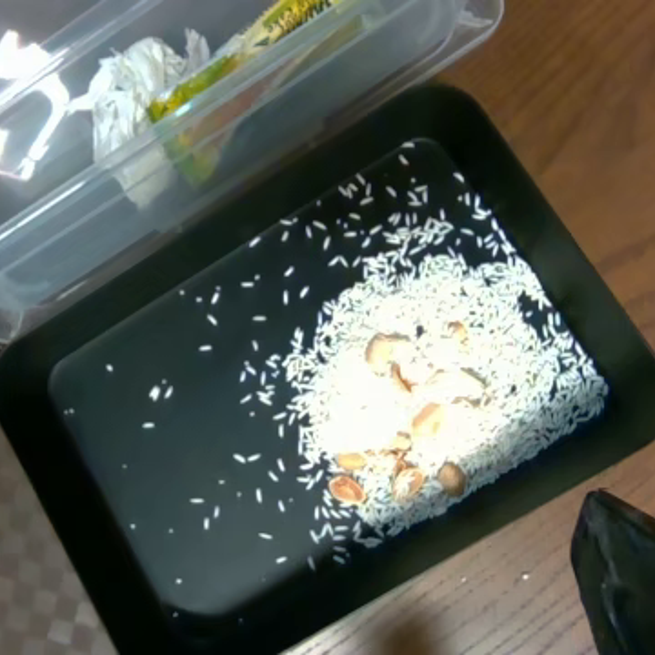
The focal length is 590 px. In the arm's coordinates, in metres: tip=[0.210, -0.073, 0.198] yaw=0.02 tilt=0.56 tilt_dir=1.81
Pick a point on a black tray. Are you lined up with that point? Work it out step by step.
Black tray: pixel (137, 475)
Going straight down, the gripper lands at: (331, 441)
Error right in the image: about -0.102 m
Error up in the image: about -0.020 m
Image right, in the arm's axes = (cos(yaw), sin(yaw)) = (cos(0.02), sin(0.02)) = (1.000, 0.020)
Image up, in the arm's axes = (-sin(yaw), cos(yaw)) = (-0.020, 1.000)
Move = error right * image right + error up * image up = -0.102 * (1.000, 0.020) + (-0.020) * (-0.020, 1.000) = (-0.102, -0.022) m
Target = tip + move = (0.210, -0.073) + (-0.102, -0.022) = (0.108, -0.095) m
Distance to move = sqrt((-0.102)^2 + (-0.022)^2) = 0.104 m
Lined up (within 0.02 m)? 0.104 >= 0.02, so no
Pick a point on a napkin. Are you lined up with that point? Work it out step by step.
Napkin: pixel (126, 91)
Going straight down, the gripper lands at: (331, 441)
Error right in the image: about -0.101 m
Error up in the image: about 0.173 m
Image right, in the arm's axes = (cos(yaw), sin(yaw)) = (cos(0.02), sin(0.02)) = (1.000, 0.020)
Image up, in the arm's axes = (-sin(yaw), cos(yaw)) = (-0.020, 1.000)
Move = error right * image right + error up * image up = -0.101 * (1.000, 0.020) + 0.173 * (-0.020, 1.000) = (-0.104, 0.171) m
Target = tip + move = (0.210, -0.073) + (-0.104, 0.171) = (0.106, 0.098) m
Distance to move = sqrt((-0.104)^2 + 0.171^2) = 0.200 m
Lined up (within 0.02 m)? 0.200 >= 0.02, so no
